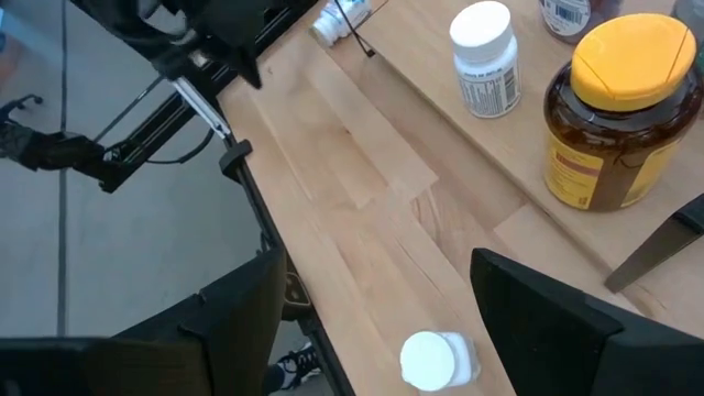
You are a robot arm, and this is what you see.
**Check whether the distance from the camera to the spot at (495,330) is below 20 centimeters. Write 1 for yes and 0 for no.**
1

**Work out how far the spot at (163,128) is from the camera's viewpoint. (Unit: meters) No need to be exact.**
0.67 meters

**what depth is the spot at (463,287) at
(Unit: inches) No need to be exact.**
13 inches

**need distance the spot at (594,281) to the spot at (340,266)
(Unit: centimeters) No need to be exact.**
24 centimeters

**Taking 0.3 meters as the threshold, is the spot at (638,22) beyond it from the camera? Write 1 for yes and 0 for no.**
0

